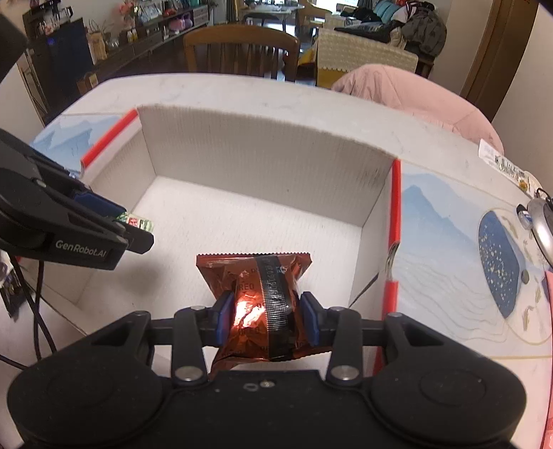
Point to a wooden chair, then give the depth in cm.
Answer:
(242, 50), 85.1 cm

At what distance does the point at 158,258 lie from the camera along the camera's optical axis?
26.1 cm

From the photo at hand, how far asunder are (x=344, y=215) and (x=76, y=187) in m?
0.26

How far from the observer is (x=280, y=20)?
8.384 feet

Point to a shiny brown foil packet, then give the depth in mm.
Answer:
[259, 296], 132 mm

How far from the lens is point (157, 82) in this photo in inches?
20.22

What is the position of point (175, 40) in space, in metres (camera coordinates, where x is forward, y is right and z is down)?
(2.835, -1.383, -2.592)

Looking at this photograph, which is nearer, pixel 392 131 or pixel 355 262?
pixel 355 262

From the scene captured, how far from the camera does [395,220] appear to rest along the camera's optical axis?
0.572ft

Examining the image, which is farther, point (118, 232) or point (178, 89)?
point (178, 89)

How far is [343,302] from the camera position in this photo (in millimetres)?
246

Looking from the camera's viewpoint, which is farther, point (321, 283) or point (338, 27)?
point (338, 27)

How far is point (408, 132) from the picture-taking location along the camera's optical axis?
43.8 cm

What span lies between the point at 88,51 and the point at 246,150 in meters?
2.59

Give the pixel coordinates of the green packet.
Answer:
[140,223]

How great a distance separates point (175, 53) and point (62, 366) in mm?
3568

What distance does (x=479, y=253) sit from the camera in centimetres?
29.0

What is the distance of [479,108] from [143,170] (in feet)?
7.75

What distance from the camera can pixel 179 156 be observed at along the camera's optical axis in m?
0.29

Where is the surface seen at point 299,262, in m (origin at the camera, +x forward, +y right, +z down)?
(0.152, 0.013, 0.022)
